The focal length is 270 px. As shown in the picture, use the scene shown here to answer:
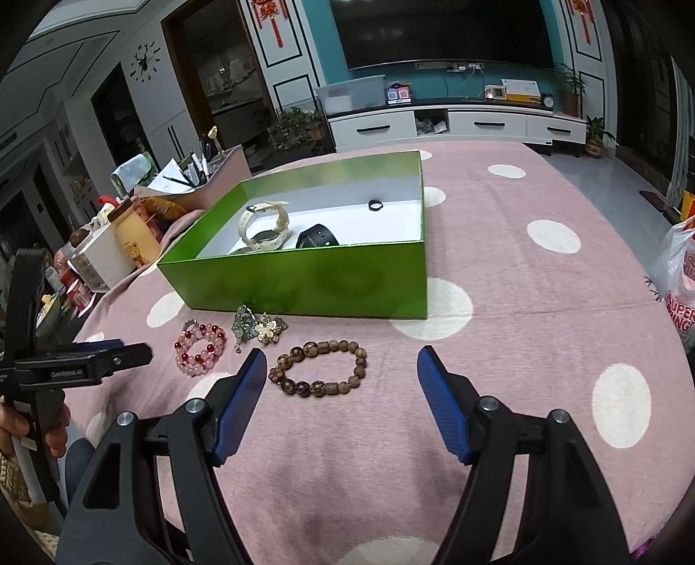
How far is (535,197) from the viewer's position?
0.981ft

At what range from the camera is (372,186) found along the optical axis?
346mm

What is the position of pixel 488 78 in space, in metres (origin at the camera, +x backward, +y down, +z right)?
(-1.370, -1.557, 1.110)

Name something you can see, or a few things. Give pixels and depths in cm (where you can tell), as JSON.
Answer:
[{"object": "green box", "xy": [304, 278], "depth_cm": 20.3}, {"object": "cream watch", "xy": [265, 226]}]

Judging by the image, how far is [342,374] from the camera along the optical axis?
18.9 centimetres

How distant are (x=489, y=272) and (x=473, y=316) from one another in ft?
0.19

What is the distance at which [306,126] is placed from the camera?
1821 mm

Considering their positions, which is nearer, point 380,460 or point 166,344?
point 380,460

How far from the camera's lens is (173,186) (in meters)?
0.47

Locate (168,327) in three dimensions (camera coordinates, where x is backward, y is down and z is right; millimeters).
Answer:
(-277, 56, -218)

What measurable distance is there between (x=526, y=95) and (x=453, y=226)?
2167mm

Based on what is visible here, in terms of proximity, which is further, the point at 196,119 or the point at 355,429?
the point at 196,119

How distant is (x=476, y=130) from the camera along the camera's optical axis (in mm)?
1472

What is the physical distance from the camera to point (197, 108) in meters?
1.99

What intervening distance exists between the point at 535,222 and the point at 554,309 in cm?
14.0

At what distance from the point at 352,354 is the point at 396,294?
2.24 inches

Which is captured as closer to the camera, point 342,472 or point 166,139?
point 342,472

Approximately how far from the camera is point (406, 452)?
136 millimetres
